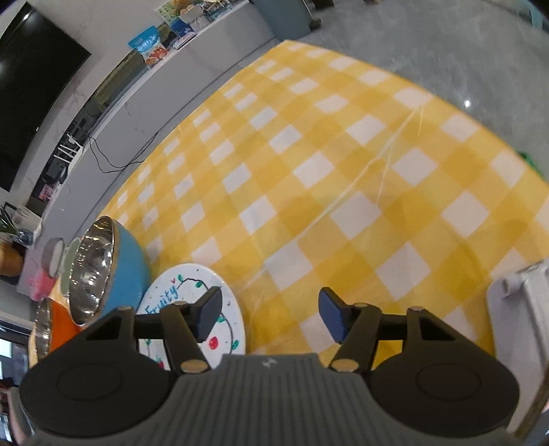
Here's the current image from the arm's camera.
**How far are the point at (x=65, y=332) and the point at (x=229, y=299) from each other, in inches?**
Straight line: 12.4 inches.

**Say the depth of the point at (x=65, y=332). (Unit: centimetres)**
About 28.0 centimetres.

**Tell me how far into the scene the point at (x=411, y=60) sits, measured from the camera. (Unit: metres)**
It's roughly 0.713 metres from the lens.

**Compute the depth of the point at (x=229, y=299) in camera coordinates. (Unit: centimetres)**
Its depth is about 20.3 centimetres.

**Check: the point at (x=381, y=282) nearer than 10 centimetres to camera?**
No

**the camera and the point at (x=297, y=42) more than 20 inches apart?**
No

